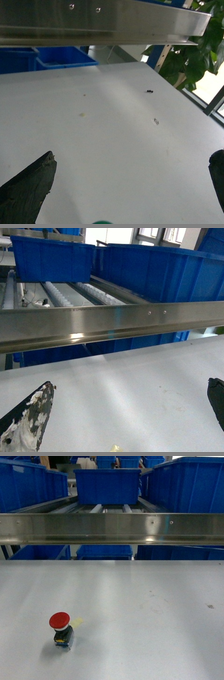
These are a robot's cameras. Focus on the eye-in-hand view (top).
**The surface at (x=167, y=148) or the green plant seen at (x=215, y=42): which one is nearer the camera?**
The surface at (x=167, y=148).

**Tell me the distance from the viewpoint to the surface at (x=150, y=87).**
50.1 cm.

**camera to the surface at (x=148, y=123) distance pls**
39.1 cm.

